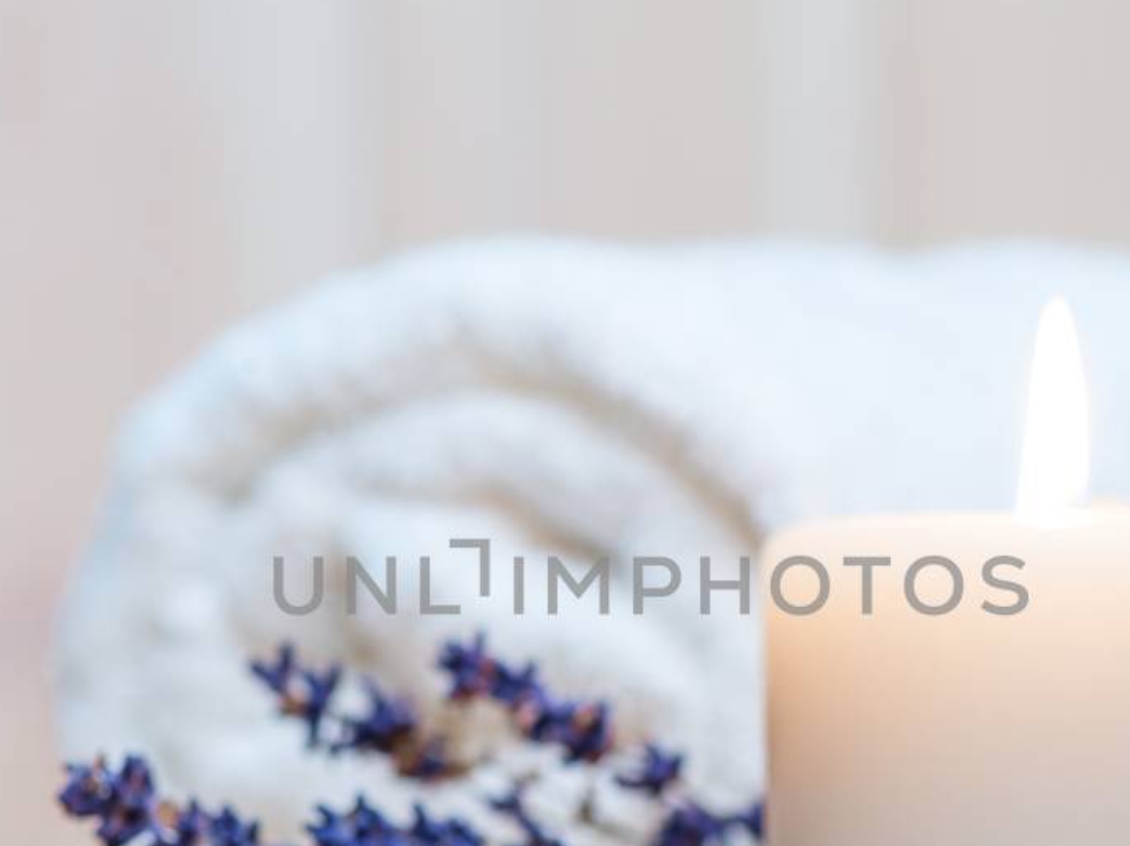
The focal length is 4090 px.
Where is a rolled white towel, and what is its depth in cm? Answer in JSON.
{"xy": [614, 458], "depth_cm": 62.2}
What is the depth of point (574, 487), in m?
0.62
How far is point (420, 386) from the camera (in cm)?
63.3
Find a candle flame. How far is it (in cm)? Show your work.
Pixel: (1055, 418)
Edges: (1050, 515), (1060, 297)
Apparent span = √((1060 - 1050)² + (515 - 297)²) = 218 px
Actual span ≈ 2.6 cm
Depth = focal length × actual span / apparent span = 4090 × 2.6 / 218 = 48.8 cm
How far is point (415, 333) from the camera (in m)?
0.63
